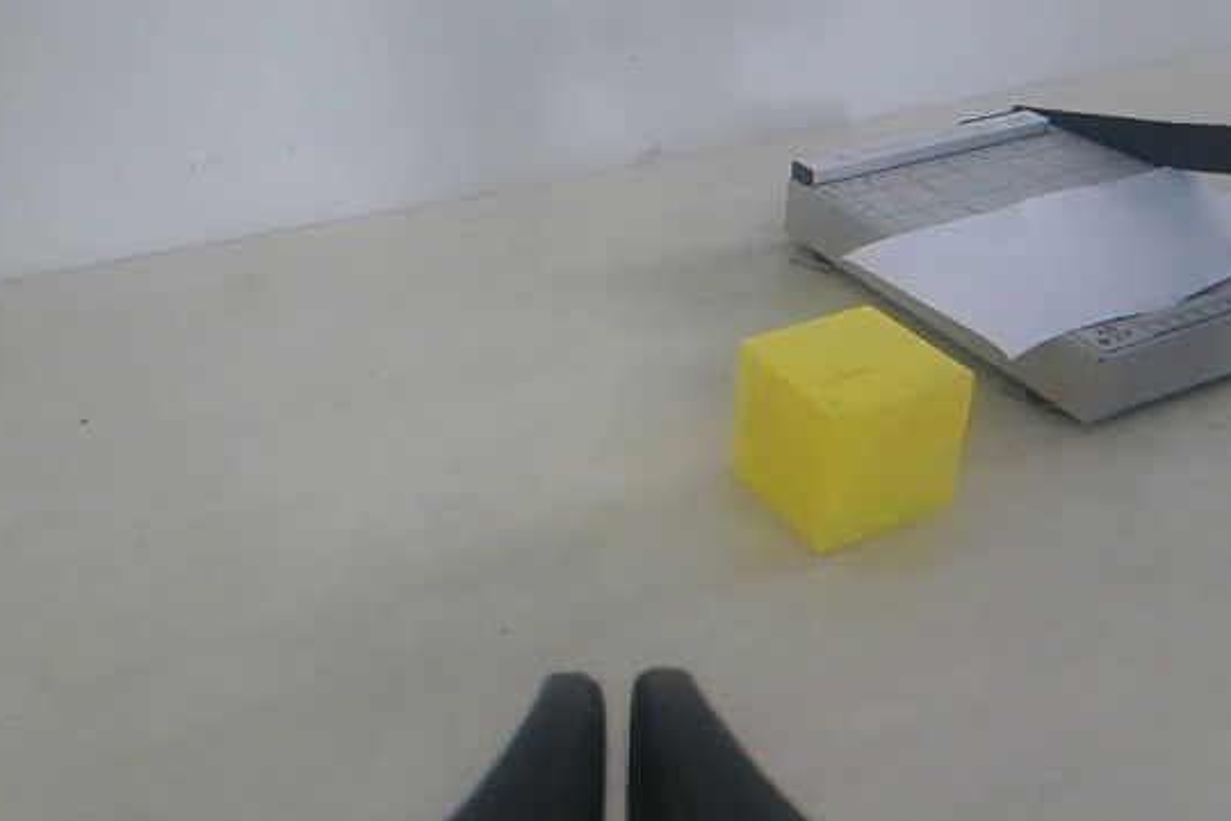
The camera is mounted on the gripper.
**Does the yellow cube at 849,409 measure wider than 100 mm? Answer in JSON.**
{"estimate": false}

**To get the yellow cube at 849,409 to the white paper at 1031,272, which way does it have to go in the frame: down or up? Answer in JSON.**
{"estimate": "up"}

**Does the white paper at 1031,272 have to shift right or left so it's in the horizontal middle of the photo? Answer in JSON.**
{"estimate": "left"}

**left or right: which way must the yellow cube at 849,409 shift to be centred horizontally in the frame? Answer in JSON.**
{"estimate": "left"}

